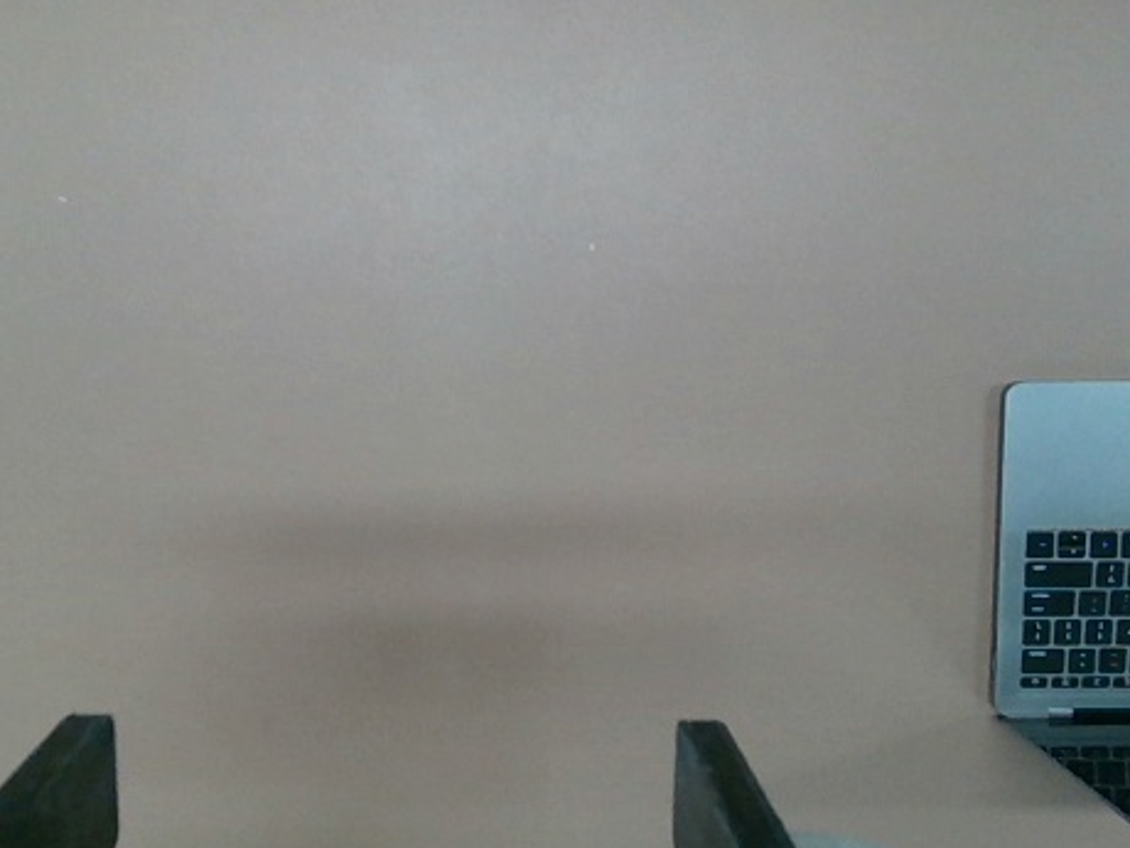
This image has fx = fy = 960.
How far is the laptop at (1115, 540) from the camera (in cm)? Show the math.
Real size ≈ 24.1 cm
Edges: (1115, 382), (1115, 807)
Size in the image = 807 - 382 = 425 px
Distance = focal length × real size / size in the image = 960 × 24.1 / 425 = 54.4 cm
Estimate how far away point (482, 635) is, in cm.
60.3
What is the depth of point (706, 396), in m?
0.59
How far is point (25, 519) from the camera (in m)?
0.61
